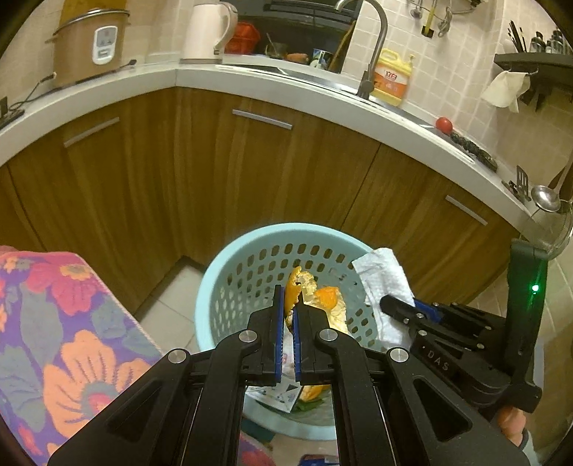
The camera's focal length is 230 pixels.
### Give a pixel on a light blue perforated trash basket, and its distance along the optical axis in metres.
[230, 272], 0.259 m

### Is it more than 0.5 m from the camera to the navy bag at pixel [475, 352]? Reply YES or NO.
I don't see the navy bag anywhere in the frame.

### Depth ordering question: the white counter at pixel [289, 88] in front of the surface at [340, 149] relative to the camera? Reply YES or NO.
YES

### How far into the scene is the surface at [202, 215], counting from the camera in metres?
~0.704 m

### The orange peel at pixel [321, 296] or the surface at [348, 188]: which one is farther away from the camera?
the surface at [348, 188]

